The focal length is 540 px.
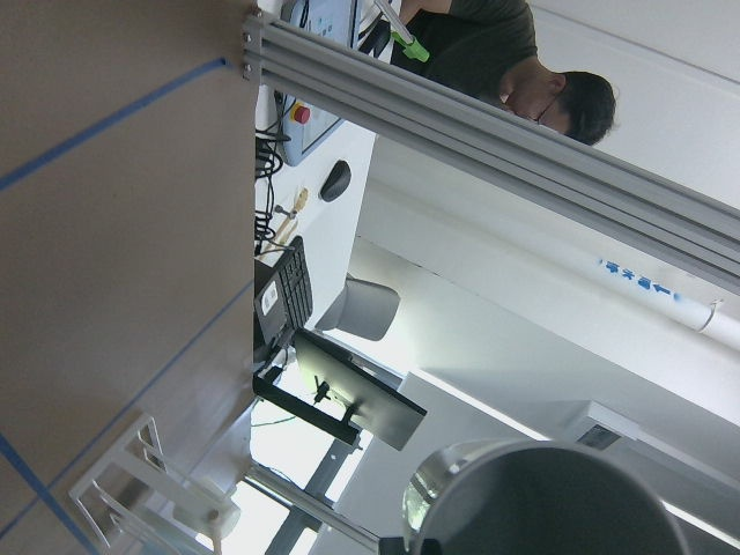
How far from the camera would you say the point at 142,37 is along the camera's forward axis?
43.8cm

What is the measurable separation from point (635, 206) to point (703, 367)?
94.88 inches

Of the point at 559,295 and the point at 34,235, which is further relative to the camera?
the point at 559,295

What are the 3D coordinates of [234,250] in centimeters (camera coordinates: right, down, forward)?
(-20.2, -4.5, 79.6)

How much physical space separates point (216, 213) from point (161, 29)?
0.274 m

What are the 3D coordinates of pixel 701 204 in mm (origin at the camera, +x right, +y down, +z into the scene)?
(271, -63, 440)

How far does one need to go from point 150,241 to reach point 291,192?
0.604m

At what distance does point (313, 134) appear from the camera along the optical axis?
1082 millimetres

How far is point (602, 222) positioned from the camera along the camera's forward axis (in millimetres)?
495

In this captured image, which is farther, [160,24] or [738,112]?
[738,112]

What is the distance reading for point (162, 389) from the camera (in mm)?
801

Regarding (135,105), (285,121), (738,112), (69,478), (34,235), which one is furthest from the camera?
(738,112)

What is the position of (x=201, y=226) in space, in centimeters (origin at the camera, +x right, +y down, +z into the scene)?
(-21.1, -6.8, 67.1)

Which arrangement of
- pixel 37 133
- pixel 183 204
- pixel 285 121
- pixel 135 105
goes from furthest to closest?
pixel 285 121, pixel 183 204, pixel 135 105, pixel 37 133

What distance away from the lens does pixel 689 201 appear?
44.2 cm

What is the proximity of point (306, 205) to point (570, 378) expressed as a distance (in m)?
1.728

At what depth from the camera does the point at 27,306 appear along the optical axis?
0.472 meters

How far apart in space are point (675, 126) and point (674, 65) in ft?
0.863

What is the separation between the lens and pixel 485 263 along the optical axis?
99.23 inches

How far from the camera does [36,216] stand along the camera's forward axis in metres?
0.434

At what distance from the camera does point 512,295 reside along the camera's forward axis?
245.2cm

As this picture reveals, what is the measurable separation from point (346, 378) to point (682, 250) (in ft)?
2.646

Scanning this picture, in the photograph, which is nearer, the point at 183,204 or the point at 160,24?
the point at 160,24
